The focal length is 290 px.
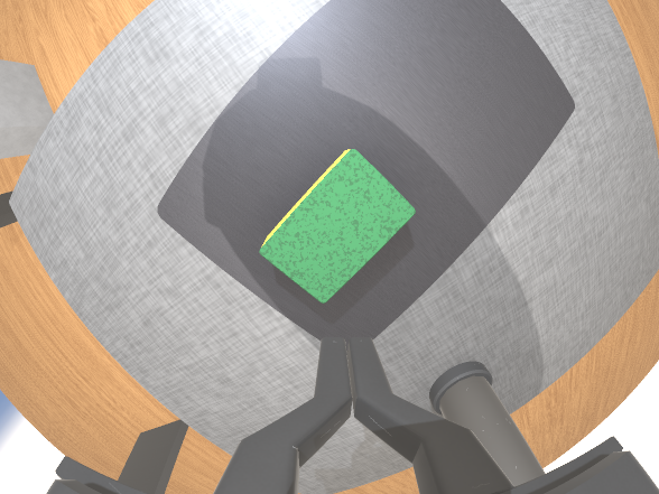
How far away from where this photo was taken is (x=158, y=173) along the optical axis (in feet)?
0.753

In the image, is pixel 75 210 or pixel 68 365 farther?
pixel 68 365

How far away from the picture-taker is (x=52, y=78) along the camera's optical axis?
2.394 ft

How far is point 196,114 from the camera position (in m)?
0.216

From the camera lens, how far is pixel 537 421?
1.678m

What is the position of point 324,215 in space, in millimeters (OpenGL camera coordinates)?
(-4, 23, -212)

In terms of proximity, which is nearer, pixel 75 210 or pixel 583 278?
pixel 75 210

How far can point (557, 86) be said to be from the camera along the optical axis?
0.705 ft

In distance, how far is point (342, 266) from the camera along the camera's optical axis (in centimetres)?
22.6

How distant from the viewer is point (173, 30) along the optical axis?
186mm

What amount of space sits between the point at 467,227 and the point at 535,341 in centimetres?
23.0

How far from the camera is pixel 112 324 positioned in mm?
280

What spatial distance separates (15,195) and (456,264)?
572 mm

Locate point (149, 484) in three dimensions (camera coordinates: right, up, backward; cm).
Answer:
(-93.9, -126.0, -91.9)

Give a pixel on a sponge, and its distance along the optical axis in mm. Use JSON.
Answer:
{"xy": [336, 226], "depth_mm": 215}

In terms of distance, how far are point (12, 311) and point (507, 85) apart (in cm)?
271.5

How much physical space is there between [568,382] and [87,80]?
2.868 metres

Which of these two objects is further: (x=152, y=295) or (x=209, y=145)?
(x=152, y=295)
